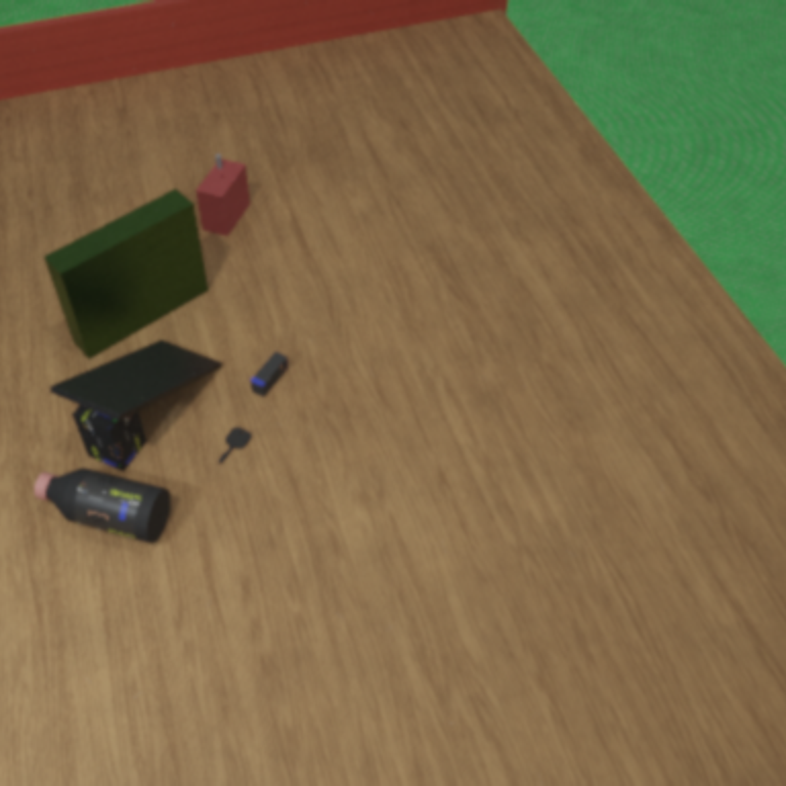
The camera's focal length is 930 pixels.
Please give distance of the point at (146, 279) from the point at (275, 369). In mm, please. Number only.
203
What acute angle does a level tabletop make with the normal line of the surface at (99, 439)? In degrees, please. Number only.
0
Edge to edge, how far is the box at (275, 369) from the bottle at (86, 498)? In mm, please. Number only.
183
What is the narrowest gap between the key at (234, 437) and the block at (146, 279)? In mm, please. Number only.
212
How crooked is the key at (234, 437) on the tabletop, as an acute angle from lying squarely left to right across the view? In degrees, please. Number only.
63
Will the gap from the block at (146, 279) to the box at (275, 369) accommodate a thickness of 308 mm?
No.
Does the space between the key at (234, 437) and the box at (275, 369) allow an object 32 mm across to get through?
Yes.
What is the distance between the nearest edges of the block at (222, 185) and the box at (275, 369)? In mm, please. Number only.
254
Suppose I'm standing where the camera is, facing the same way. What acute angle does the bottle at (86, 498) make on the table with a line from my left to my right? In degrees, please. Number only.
14
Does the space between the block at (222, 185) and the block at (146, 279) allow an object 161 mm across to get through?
No.
